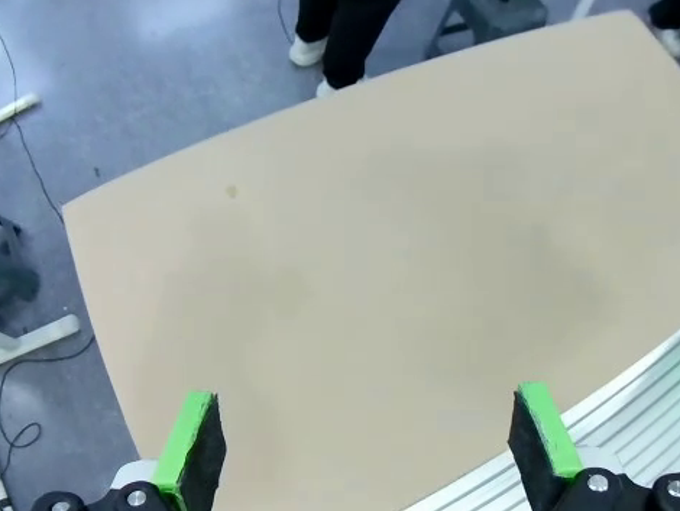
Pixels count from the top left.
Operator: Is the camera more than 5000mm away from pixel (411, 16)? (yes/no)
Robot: no
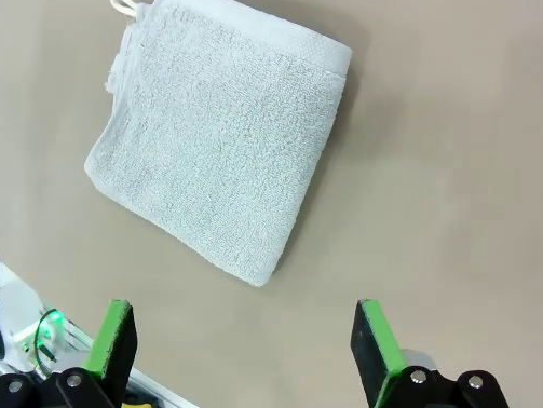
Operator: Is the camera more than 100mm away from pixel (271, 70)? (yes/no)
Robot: yes
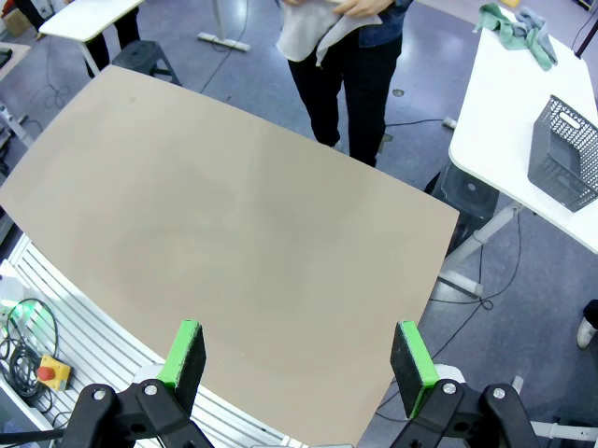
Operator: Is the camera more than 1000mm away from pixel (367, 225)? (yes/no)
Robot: no
